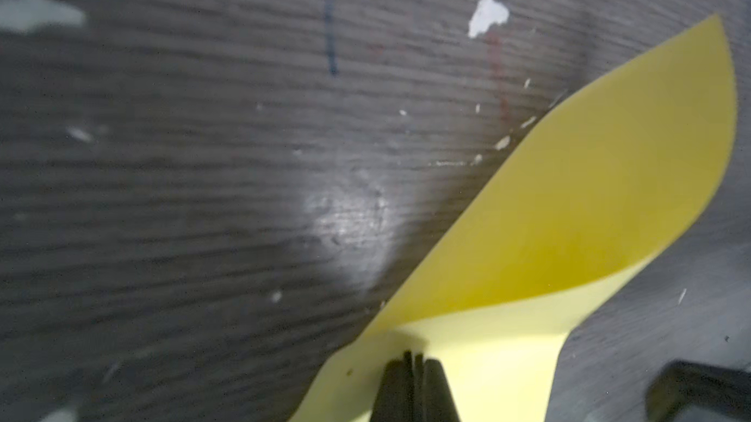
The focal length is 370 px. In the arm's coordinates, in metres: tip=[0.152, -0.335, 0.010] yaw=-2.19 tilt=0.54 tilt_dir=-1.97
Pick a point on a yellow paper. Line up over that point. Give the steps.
Yellow paper: at (484, 296)
Where the gripper would land: (400, 387)
Gap right in the picture ~ 0.020 m
Gap up in the picture ~ 0.024 m
Picture right, in the arm's axes = (cos(yaw), sin(yaw)) = (cos(-2.19), sin(-2.19)) = (-0.580, -0.814)
Picture up, in the arm's axes = (-sin(yaw), cos(yaw)) = (0.814, -0.580)
Move = gap right * picture right + gap up * picture up = 0.020 * (-0.580, -0.814) + 0.024 * (0.814, -0.580) = (0.008, -0.030) m
Target = tip + move = (0.152, -0.335) + (0.008, -0.030) = (0.160, -0.365) m
Distance to move = sqrt(0.008**2 + (-0.030)**2) = 0.031 m
Already lined up (within 0.02 m)? 0.031 >= 0.02, so no
